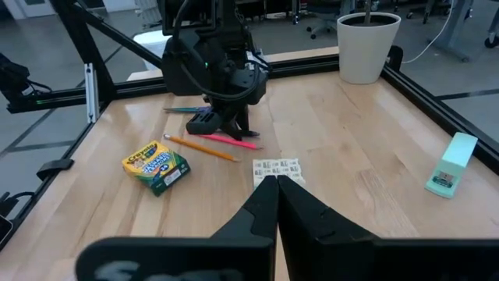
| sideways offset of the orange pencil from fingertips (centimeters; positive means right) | -16 |
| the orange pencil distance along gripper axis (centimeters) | 38 |
